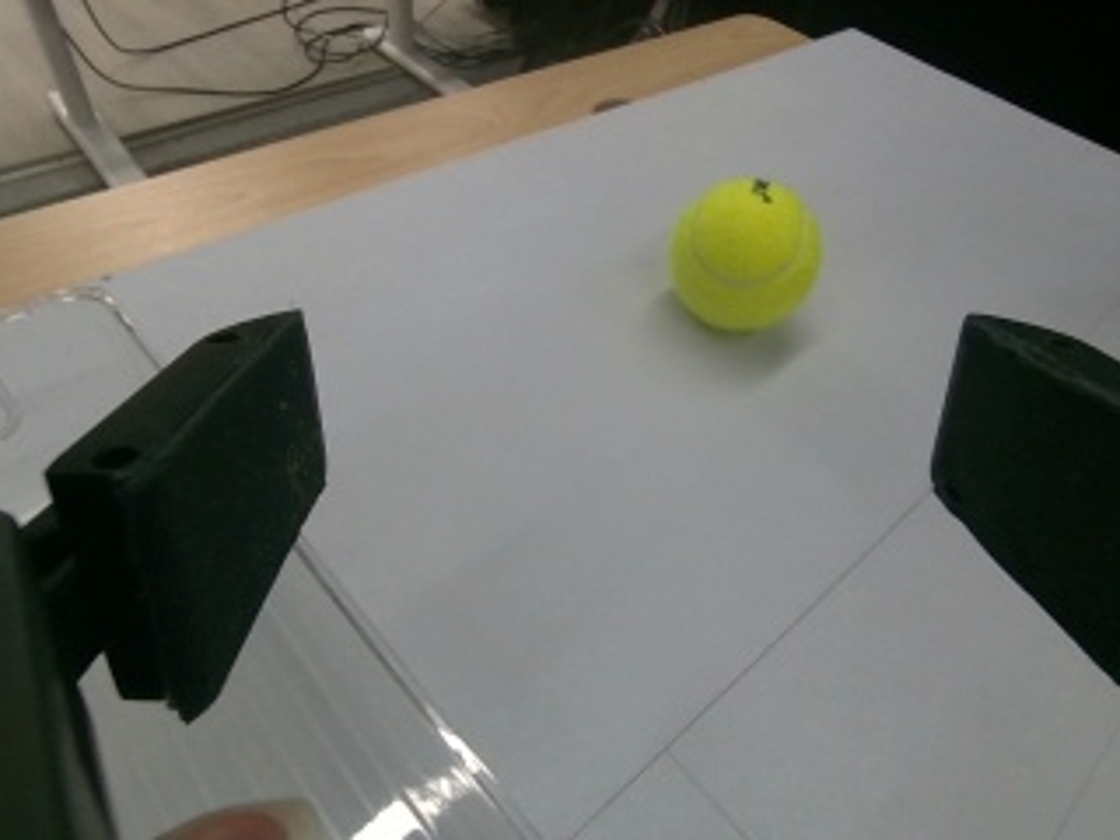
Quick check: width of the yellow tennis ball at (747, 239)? About 6.2cm.
